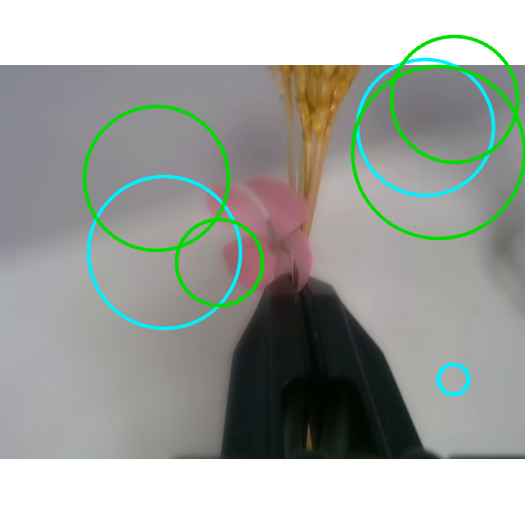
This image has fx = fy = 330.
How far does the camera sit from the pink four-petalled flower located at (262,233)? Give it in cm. Depth: 10.1 centimetres.
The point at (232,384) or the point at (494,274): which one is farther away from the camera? The more distant is the point at (494,274).
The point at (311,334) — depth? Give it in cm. 6.9 centimetres from the camera.
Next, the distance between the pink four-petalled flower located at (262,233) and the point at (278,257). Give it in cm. Just about 0.9 centimetres.
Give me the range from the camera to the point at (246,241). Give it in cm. About 10.0 centimetres from the camera.
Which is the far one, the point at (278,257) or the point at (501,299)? I think the point at (501,299).
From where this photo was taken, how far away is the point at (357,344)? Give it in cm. The camera is 6.7 centimetres from the point at (357,344).
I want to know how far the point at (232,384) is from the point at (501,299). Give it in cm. About 20.7 centimetres, straight-line.
